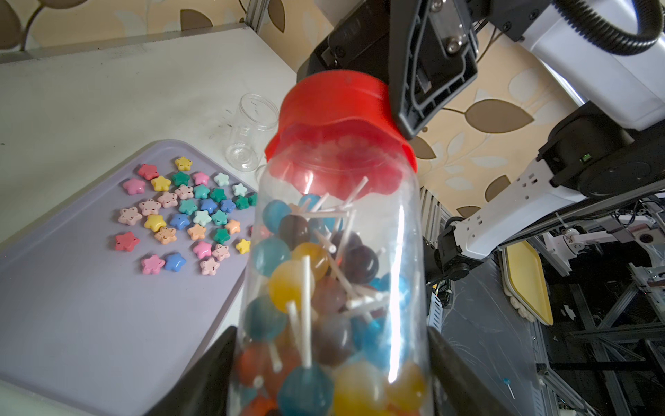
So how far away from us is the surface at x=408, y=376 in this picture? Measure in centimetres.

Around 6.9 cm.

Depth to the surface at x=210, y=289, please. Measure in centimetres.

Around 32.2 cm.

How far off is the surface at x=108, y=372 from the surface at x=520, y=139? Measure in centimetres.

Around 87.5 cm.

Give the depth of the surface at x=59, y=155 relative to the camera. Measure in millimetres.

Around 301 mm.

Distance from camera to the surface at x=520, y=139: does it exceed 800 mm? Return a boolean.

False

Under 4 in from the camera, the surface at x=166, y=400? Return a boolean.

True

